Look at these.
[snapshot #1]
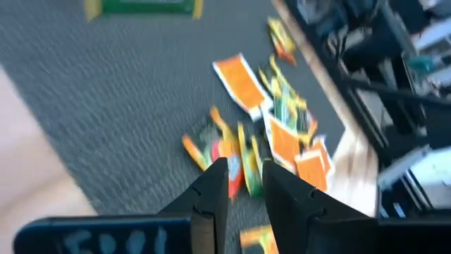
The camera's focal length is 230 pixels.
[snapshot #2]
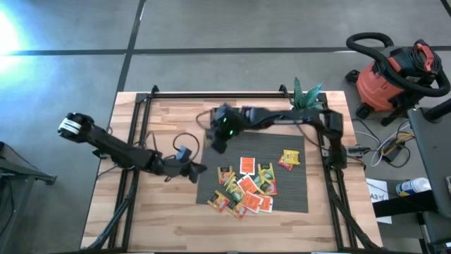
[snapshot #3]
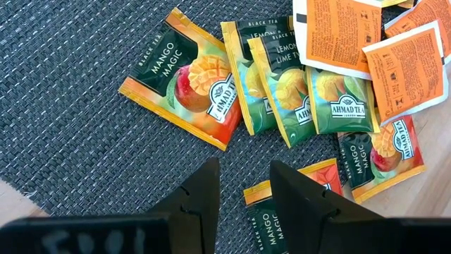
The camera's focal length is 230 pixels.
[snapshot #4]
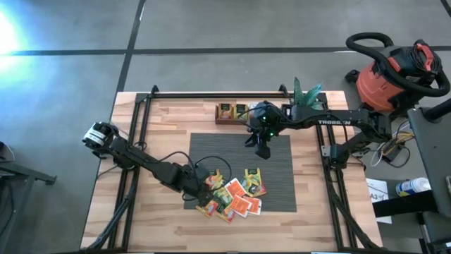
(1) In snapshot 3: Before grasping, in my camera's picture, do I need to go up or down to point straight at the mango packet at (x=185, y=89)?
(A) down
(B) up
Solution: B
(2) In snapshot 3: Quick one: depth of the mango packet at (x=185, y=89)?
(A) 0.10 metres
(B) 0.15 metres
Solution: B
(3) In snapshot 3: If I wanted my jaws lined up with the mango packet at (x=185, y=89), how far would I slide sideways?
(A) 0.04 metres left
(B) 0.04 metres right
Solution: A
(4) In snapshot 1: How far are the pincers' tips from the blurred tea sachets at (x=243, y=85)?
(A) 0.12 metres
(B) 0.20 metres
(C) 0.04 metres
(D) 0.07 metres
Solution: B
